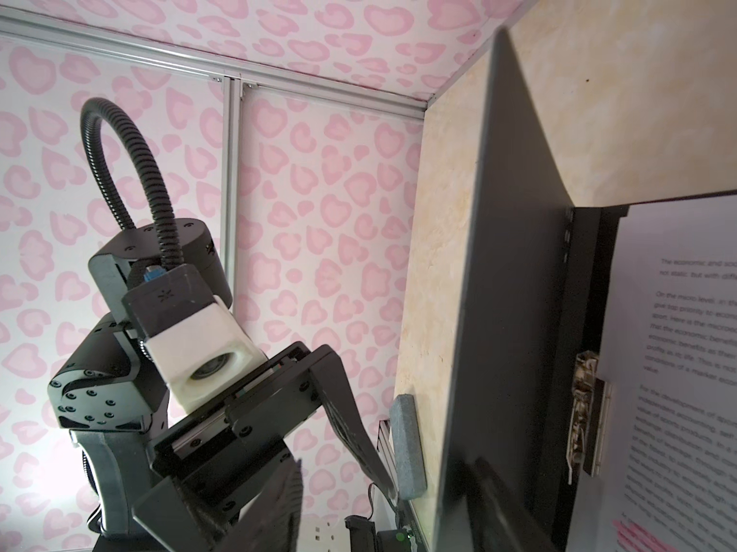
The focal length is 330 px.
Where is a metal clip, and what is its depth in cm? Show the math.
Position in the image: (589, 389)
Edges: (584, 469), (593, 352)
Span in the image = sqrt((593 - 584)**2 + (469 - 352)**2) = 117 px
Actual span ~ 8.4 cm
Distance = focal length * actual span / span in the image = 330 * 8.4 / 117 = 23.7 cm
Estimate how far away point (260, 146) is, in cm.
70.0
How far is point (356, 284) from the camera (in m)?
0.795
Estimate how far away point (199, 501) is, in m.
0.181
